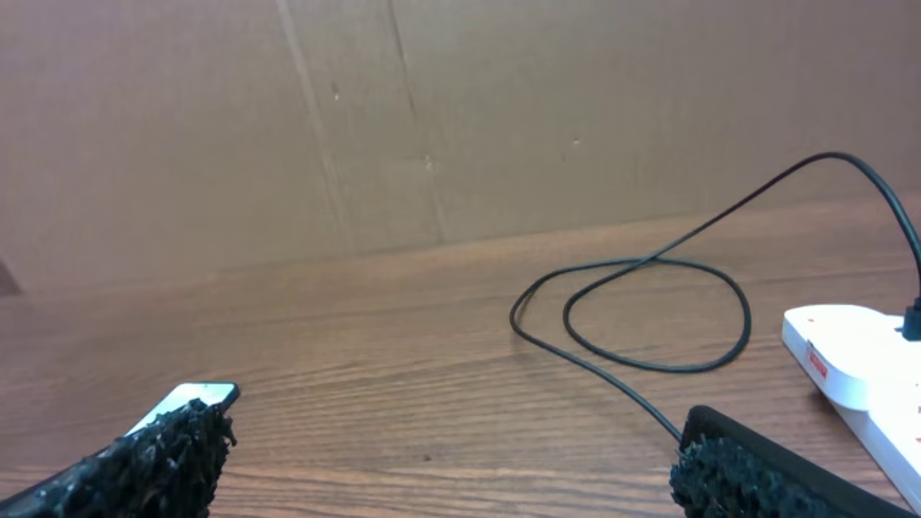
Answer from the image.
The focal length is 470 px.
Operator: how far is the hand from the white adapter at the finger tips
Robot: approximately 28.6cm
